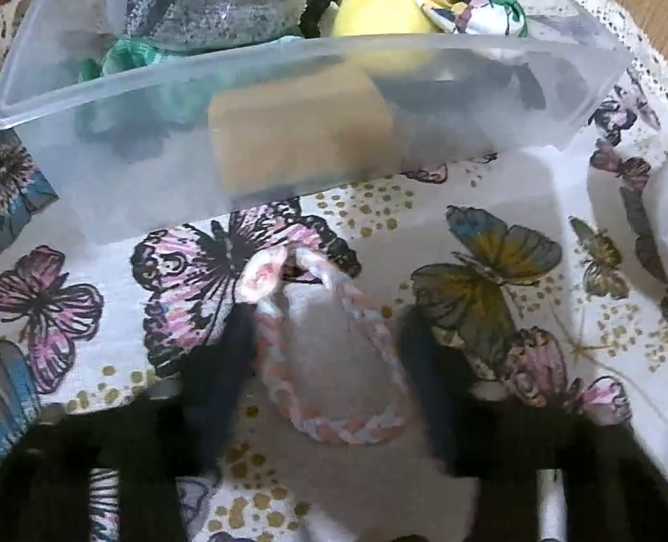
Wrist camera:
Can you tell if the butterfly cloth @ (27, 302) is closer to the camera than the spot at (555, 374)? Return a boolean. true
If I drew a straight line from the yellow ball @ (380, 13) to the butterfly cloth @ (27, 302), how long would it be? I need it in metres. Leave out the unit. 0.177
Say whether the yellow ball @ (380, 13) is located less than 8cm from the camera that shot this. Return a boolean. false
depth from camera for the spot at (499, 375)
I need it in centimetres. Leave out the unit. 12.9
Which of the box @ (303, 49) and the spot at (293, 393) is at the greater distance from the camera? spot at (293, 393)
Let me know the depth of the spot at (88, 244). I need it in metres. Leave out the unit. 0.125
